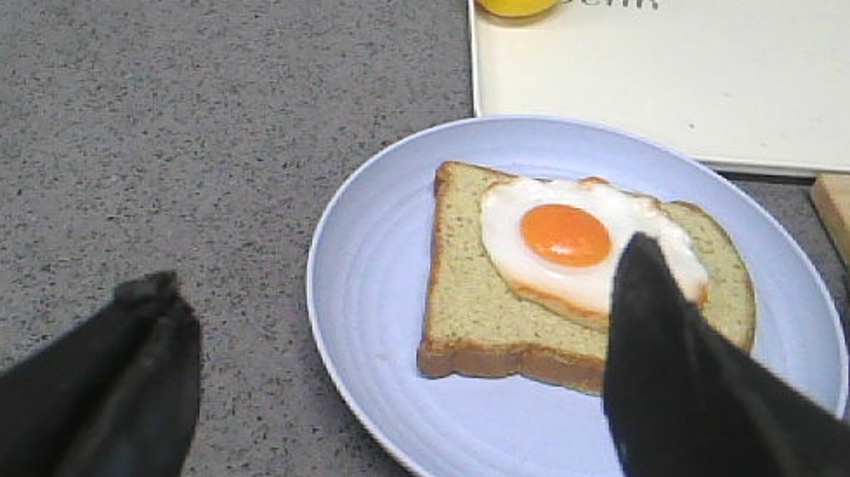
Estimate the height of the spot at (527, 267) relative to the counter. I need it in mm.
33 millimetres.
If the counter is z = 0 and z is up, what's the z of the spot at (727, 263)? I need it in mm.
26 millimetres.
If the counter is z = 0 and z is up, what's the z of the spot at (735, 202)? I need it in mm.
30 millimetres.
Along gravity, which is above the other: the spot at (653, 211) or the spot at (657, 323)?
The spot at (657, 323).
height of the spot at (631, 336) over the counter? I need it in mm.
215 millimetres.
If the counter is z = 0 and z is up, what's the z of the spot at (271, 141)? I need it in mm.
0 millimetres.
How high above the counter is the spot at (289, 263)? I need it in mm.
0 millimetres.
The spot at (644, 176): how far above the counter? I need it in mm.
20 millimetres.
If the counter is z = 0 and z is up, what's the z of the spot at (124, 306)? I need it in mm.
224 millimetres.
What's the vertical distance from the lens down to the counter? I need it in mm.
301 millimetres.
